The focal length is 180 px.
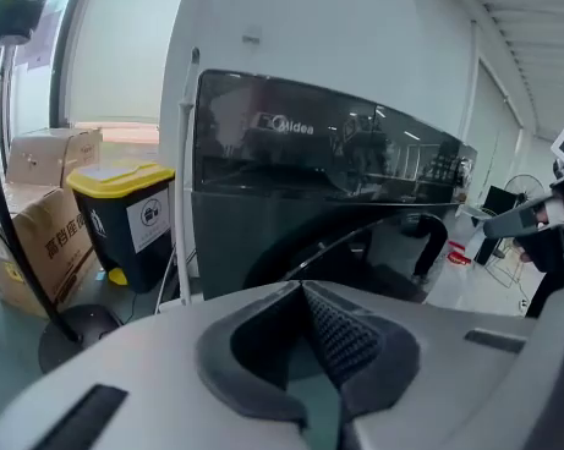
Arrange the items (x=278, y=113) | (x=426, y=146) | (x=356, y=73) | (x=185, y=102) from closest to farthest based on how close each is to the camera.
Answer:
1. (x=278, y=113)
2. (x=426, y=146)
3. (x=185, y=102)
4. (x=356, y=73)

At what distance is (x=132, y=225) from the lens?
0.628 meters

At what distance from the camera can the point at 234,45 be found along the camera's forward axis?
23.47 inches

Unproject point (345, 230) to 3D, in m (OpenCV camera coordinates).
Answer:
(0.086, 0.009, 0.245)

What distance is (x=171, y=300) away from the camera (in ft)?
2.404

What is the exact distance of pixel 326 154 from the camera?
197 mm

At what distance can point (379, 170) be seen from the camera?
0.719ft

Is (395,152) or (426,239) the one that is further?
(426,239)

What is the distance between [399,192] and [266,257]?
21.9cm

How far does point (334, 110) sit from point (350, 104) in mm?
22

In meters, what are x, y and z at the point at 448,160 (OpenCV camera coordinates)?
(0.303, -0.106, 0.247)

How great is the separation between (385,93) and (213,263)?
4.154ft

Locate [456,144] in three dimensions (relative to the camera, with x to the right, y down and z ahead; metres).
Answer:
(0.328, -0.138, 0.238)

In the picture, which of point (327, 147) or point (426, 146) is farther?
point (426, 146)

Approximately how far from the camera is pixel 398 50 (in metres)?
0.703

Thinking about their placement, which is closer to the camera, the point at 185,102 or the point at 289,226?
the point at 289,226

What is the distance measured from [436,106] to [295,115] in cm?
162.0

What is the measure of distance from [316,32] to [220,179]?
3.345 ft

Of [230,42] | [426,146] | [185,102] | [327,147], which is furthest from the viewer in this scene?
[230,42]

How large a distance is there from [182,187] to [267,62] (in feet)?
2.337

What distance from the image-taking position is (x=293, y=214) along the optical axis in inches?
9.01

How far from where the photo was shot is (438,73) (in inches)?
32.32

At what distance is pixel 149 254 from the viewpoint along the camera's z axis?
77.0 cm
